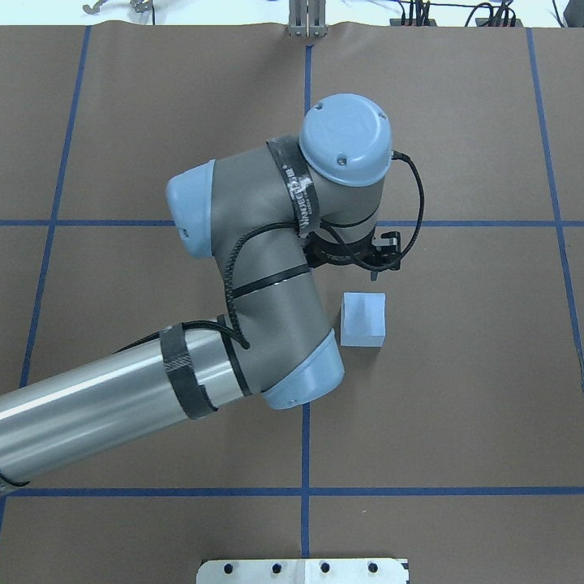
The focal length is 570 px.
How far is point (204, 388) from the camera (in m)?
0.461
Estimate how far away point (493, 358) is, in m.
0.825
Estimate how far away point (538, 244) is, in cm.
89.3
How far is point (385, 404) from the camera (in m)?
0.798
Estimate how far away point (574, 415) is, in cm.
79.5
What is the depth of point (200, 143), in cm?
94.5
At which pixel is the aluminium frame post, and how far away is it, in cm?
(307, 19), 99.0 cm
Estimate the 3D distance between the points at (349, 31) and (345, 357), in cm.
60.3
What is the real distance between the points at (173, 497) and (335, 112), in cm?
55.2
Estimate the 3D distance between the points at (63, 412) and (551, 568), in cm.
63.0
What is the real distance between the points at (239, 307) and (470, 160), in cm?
60.8
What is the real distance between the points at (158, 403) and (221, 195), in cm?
17.6
